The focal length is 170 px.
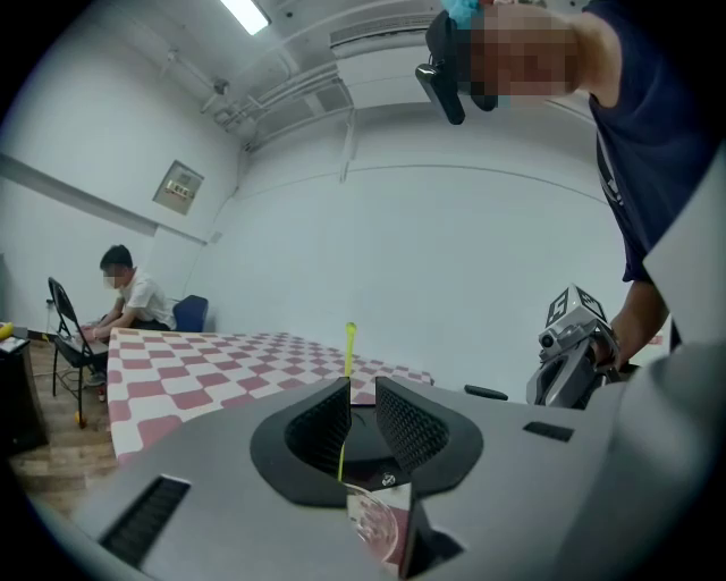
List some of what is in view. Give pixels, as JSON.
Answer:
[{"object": "clear cup", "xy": [373, 525]}, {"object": "stick", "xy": [348, 346]}, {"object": "person", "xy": [126, 299]}]

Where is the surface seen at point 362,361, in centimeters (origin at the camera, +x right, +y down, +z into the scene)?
(-0.2, 37.7, 88.0)

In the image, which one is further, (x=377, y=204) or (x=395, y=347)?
(x=377, y=204)

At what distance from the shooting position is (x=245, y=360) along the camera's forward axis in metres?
0.534

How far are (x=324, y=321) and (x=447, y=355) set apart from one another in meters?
0.769

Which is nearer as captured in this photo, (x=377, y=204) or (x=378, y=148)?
(x=377, y=204)

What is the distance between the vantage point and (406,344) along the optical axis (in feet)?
3.030

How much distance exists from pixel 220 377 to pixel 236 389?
8.1cm

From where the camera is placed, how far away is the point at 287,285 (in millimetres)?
1251

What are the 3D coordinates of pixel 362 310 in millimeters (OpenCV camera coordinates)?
(-2, 116, 1035)

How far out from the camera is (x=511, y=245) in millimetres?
816

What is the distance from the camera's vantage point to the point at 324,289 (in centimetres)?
114.0

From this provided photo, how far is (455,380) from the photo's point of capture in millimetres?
808

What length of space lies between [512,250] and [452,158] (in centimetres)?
81.6

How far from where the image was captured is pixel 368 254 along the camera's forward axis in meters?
1.084

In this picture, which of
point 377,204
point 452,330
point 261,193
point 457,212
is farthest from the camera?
point 261,193

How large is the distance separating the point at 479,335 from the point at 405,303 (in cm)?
44.8

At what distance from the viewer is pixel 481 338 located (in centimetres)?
80.2
